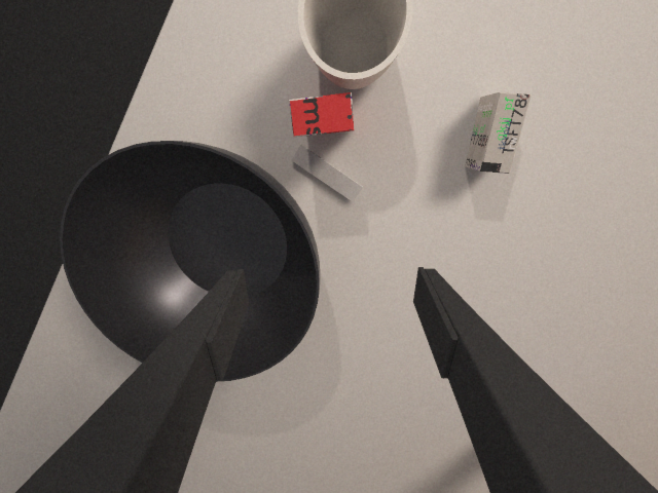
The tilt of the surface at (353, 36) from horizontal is 0°.
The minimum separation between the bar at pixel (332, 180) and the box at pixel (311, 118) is 9 millimetres.
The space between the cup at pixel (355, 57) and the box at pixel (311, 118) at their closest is 7 millimetres.
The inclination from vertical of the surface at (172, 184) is 44°.
